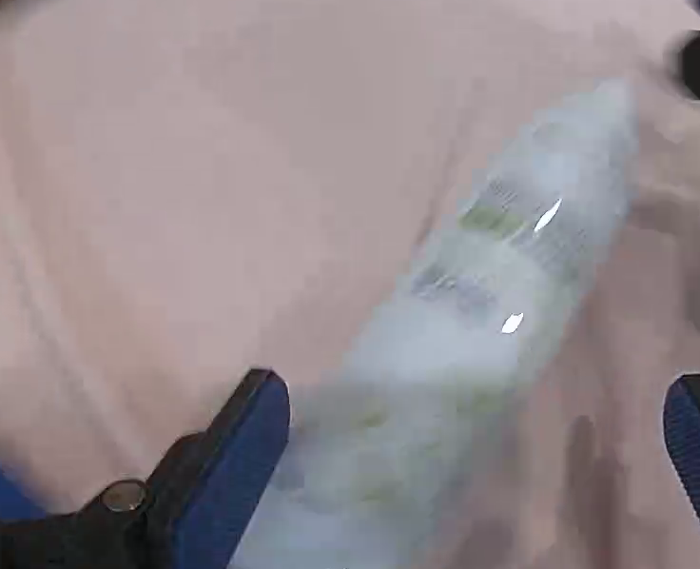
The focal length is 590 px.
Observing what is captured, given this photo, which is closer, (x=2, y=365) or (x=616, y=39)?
(x=2, y=365)

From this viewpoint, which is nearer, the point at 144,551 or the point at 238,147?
the point at 144,551

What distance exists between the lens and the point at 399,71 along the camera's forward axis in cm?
18.6

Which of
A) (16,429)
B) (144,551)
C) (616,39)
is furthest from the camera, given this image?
(616,39)

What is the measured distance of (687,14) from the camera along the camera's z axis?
20.5 cm

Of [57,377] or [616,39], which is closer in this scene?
[57,377]

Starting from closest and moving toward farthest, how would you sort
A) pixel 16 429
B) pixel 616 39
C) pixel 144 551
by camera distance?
pixel 144 551
pixel 16 429
pixel 616 39

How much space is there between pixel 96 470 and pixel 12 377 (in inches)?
1.48

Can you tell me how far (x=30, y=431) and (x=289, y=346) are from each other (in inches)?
3.38

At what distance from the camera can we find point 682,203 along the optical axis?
0.662ft

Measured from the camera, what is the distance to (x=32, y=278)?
0.166m

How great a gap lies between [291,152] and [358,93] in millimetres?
30

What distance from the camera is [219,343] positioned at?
16.8cm

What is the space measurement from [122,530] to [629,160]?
0.530 ft

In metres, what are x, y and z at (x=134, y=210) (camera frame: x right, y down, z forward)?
(-0.066, -0.020, 0.170)

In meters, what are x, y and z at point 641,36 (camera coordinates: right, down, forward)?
(0.115, -0.099, 0.200)

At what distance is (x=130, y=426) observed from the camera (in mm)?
160

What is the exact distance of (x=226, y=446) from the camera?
9.5 cm

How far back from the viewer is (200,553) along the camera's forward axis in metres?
0.081

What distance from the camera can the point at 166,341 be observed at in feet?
0.545

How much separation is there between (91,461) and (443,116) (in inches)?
6.12

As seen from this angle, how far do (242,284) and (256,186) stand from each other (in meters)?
0.030

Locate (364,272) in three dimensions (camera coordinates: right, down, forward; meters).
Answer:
(0.004, -0.004, 0.178)
